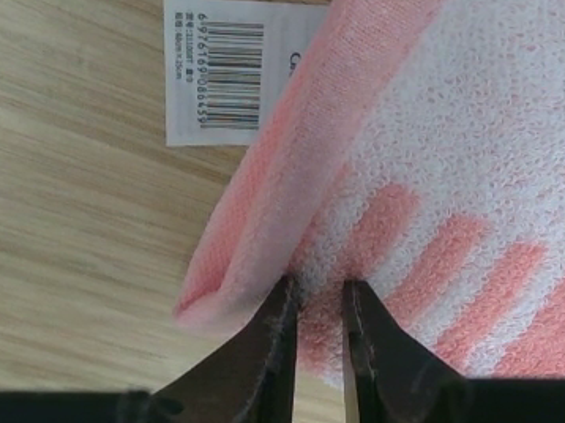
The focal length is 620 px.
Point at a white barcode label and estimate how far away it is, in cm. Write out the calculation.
Position in the image: (226, 71)
Edges: (245, 0), (245, 145)
Size in the image = 145 - 0 = 145 px
Real size ≈ 3.0 cm
Depth = focal length × real size / size in the image = 620 × 3.0 / 145 = 12.8 cm
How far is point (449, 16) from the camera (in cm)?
12.2
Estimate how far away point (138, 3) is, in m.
0.119
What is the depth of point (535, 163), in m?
0.136
